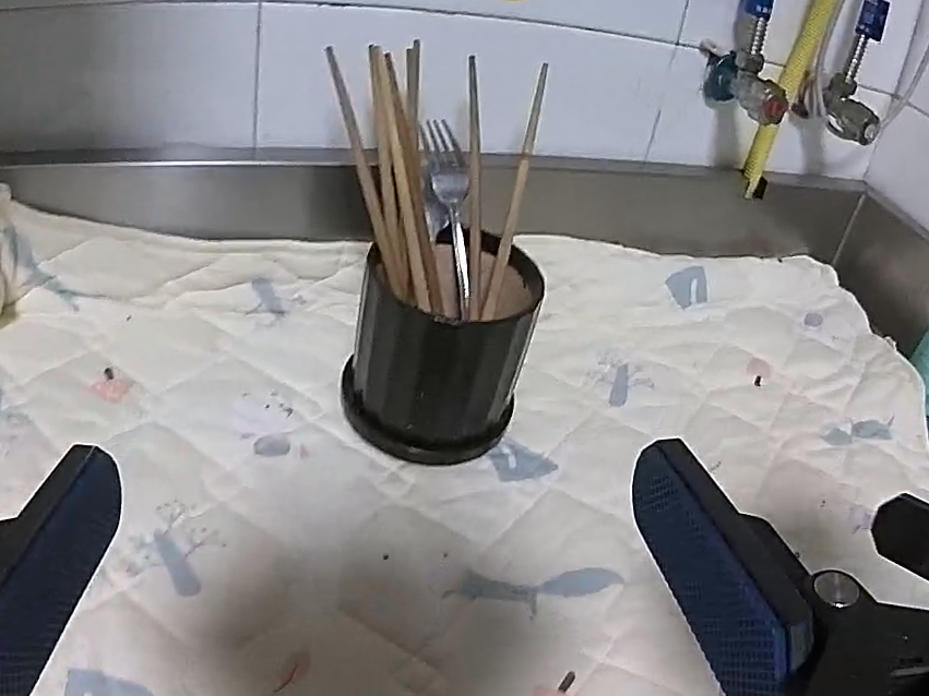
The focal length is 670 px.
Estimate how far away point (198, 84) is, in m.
0.45
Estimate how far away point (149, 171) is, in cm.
44.7
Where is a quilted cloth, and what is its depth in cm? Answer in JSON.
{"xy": [337, 679], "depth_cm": 27.3}
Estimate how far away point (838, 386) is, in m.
0.47
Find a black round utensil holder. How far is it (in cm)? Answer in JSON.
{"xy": [428, 383], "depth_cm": 36.6}
